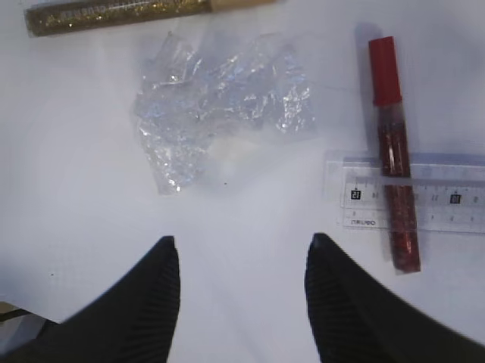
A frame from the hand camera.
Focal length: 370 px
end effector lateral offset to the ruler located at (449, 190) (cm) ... 10.9 to the right
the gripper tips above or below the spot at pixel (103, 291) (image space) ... above
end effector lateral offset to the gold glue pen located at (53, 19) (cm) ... 9.5 to the left
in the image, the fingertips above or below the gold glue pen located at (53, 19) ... below
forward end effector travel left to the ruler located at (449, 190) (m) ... 0.069
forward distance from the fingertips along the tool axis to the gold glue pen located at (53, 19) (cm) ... 11.3
